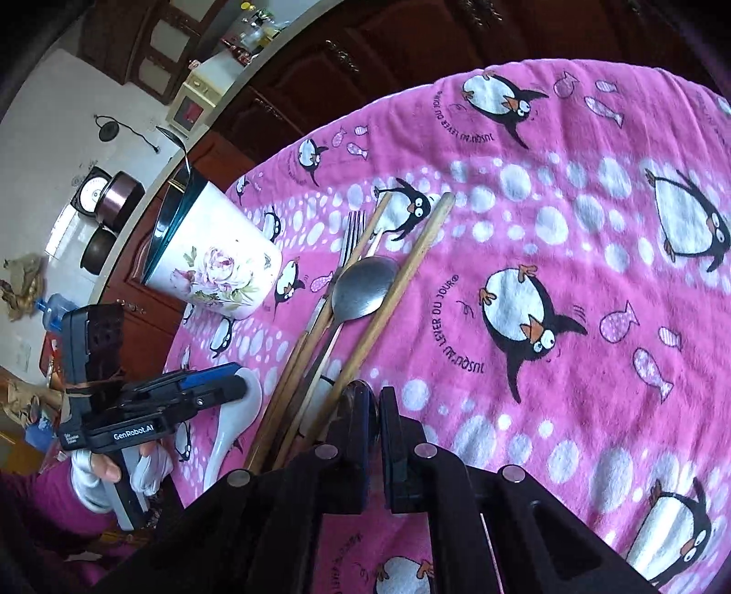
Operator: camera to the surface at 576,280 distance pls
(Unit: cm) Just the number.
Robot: 10.0
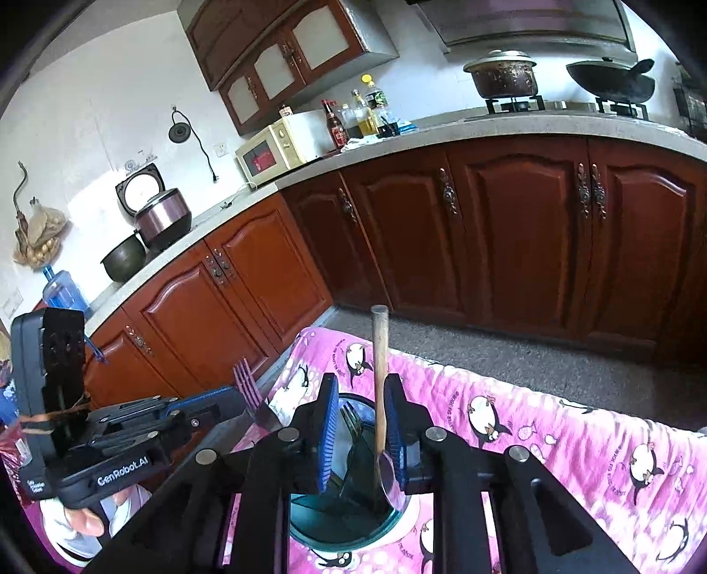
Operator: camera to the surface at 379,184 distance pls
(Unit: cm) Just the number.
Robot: 83.7
